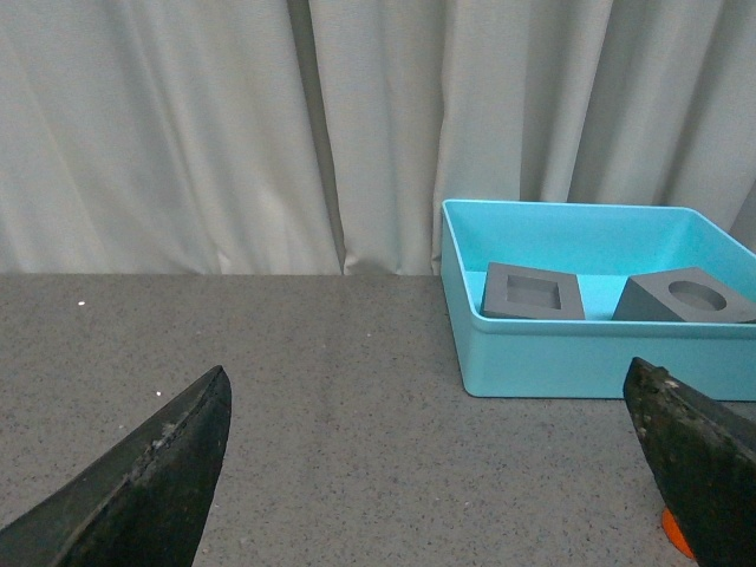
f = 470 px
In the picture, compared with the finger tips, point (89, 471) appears lower.
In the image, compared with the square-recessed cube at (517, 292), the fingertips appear lower.
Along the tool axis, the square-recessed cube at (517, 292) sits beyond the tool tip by 13.0 inches.
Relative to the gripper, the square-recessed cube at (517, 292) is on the right.
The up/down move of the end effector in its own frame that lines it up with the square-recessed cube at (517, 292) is 6.7 inches down.
